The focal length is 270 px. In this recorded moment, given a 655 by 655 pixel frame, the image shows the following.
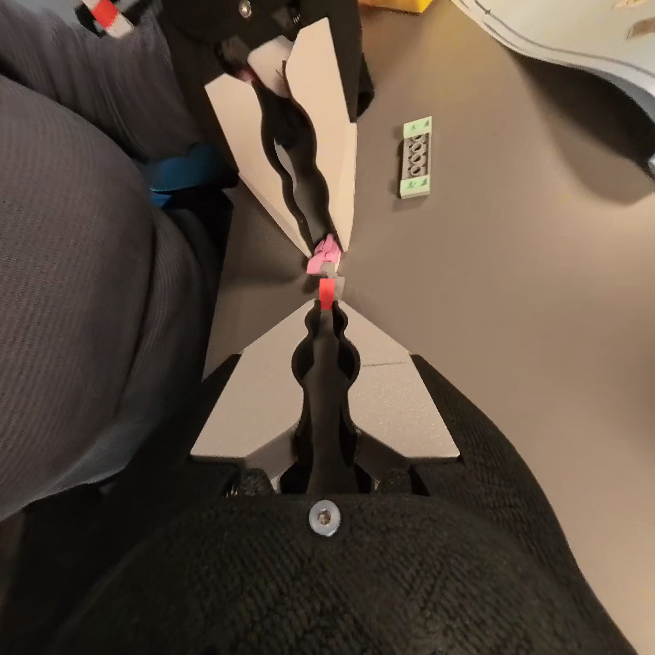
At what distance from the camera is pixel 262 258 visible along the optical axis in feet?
0.666

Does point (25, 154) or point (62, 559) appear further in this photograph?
point (62, 559)

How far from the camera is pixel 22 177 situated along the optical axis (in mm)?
165

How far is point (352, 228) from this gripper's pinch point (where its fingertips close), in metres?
0.058

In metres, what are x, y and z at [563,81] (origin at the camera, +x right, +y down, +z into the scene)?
(0.123, -0.129, 0.144)

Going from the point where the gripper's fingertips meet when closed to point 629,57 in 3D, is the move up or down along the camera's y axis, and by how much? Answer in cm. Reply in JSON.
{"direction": "up", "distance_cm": 9.8}

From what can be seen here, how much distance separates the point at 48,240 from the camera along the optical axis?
6.71 inches

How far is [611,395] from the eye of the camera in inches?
4.28

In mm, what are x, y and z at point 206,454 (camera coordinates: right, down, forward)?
(-29, 30, 65)

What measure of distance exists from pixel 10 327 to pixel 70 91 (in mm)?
235

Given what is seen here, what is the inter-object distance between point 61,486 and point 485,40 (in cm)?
44.2

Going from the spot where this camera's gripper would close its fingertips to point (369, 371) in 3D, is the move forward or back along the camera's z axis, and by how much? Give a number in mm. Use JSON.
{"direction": "back", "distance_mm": 65}

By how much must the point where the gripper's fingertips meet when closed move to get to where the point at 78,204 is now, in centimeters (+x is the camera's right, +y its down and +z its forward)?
(-16.8, -6.9, 3.2)

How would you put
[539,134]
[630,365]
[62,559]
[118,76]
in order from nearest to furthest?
[630,365] → [539,134] → [118,76] → [62,559]

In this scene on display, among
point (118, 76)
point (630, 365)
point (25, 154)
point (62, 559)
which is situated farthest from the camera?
point (62, 559)

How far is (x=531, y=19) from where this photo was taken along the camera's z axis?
0.157m

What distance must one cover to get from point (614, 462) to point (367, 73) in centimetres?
25.1

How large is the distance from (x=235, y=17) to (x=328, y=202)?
3.39 inches

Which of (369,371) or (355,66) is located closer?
(369,371)

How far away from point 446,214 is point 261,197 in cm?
10.5

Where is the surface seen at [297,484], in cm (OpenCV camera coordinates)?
(-1.7, 8.7, 15.2)

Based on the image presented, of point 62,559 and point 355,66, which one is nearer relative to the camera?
point 355,66

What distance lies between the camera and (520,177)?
0.464 feet

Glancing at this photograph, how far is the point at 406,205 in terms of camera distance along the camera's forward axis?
16.5 centimetres

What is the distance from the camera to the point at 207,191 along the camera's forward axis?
415mm

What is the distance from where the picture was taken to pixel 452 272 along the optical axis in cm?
14.5

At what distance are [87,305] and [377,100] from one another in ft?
0.803
